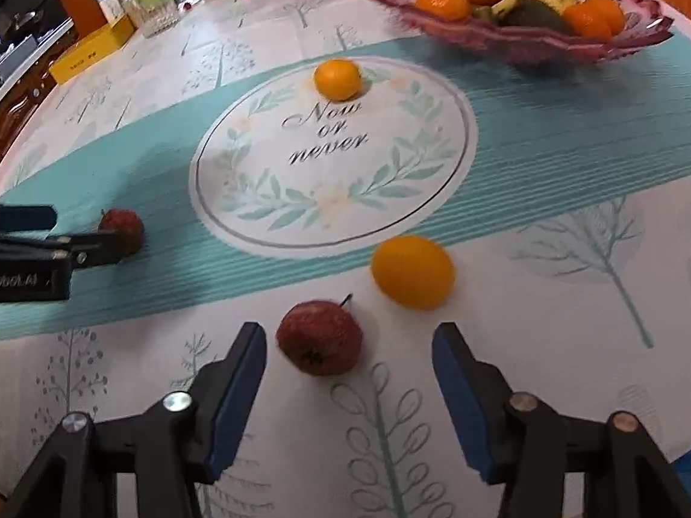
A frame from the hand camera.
Question: Which way in the image, up or down, should the robot move the yellow box at pixel (x=105, y=40) to put it at the small red apple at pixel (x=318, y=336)?
Answer: down

Question: Looking at the picture, would you say the small red apple is left or right of the yellow box at pixel (x=105, y=40)?
Answer: right

Question: Is the small red apple less than 0.81 in wide? (Y/N)
Answer: N

Question: If the small red apple were pushed to the yellow box at pixel (x=105, y=40), would it move closer to the viewer or farther from the viewer?
Answer: farther

